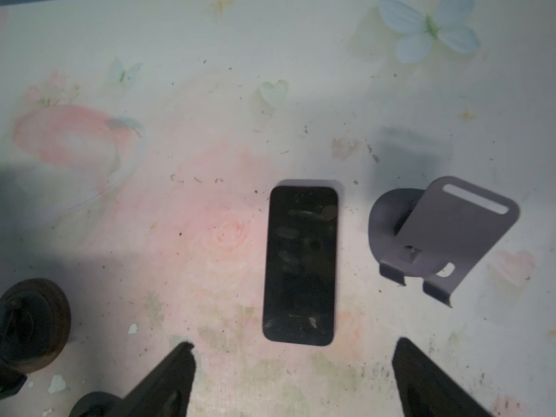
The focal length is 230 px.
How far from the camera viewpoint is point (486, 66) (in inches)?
9.68

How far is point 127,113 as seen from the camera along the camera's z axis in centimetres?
30.3

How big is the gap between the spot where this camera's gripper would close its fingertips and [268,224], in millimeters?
156

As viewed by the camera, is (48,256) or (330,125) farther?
(48,256)

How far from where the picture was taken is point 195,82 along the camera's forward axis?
0.296 metres

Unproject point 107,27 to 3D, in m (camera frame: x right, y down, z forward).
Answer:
(-0.223, -0.222, 0.329)

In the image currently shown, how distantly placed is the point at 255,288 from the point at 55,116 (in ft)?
1.076

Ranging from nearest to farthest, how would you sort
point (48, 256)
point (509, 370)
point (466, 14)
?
1. point (509, 370)
2. point (466, 14)
3. point (48, 256)

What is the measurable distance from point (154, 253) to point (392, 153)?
0.279 m

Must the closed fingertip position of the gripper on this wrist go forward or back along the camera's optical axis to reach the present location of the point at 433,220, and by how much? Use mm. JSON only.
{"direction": "forward", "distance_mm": 70}

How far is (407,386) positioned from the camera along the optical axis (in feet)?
0.248

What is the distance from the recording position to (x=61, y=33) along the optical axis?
0.339 metres

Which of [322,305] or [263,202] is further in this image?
[263,202]

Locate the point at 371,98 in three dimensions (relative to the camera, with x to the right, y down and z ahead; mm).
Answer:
(105, -113, 259)

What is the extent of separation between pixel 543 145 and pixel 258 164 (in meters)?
0.292

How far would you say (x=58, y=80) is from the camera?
1.072ft

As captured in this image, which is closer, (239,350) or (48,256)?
(239,350)

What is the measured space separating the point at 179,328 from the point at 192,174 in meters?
0.157

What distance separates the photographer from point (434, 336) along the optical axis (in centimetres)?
21.1

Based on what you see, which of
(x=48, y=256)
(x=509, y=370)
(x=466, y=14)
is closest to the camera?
(x=509, y=370)

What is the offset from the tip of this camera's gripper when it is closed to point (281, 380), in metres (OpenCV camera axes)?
(0.000, 0.104, 0.133)

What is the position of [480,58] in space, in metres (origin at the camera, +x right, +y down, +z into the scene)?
(0.219, -0.152, 0.248)

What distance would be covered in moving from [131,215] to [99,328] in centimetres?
11.8

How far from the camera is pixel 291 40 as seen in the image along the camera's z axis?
0.286 meters

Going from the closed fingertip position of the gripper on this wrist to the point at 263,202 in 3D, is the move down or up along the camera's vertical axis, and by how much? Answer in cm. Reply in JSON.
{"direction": "up", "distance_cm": 5.9}

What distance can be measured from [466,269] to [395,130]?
147 millimetres

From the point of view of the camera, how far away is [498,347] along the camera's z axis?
20.2 centimetres
